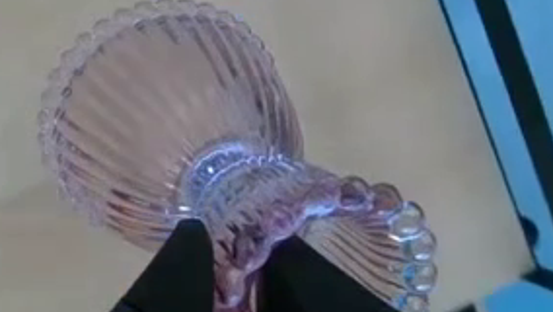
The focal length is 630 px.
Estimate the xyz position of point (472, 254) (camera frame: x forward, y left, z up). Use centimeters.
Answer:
(28.3, -8.1, -4.1)

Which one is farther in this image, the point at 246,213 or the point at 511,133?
the point at 511,133

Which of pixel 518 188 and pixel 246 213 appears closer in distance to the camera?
pixel 246 213

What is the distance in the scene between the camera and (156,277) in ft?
0.267

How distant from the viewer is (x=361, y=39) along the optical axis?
26.1 cm

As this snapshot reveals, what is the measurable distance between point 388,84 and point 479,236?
0.077m

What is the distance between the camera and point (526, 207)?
0.942 ft

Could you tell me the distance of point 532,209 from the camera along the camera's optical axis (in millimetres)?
283

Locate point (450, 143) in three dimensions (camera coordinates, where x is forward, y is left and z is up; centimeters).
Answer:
(27.7, -7.1, 0.5)

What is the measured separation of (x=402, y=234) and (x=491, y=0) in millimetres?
157

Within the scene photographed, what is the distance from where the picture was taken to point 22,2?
8.57 inches

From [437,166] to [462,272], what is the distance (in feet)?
0.152

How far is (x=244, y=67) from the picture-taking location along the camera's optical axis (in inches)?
6.37

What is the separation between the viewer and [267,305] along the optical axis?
0.291ft

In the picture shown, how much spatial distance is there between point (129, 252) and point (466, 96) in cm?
15.3

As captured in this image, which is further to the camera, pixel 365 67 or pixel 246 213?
pixel 365 67

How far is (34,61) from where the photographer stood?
220 millimetres

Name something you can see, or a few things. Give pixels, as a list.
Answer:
- ribbed pink glass holder (201, 147)
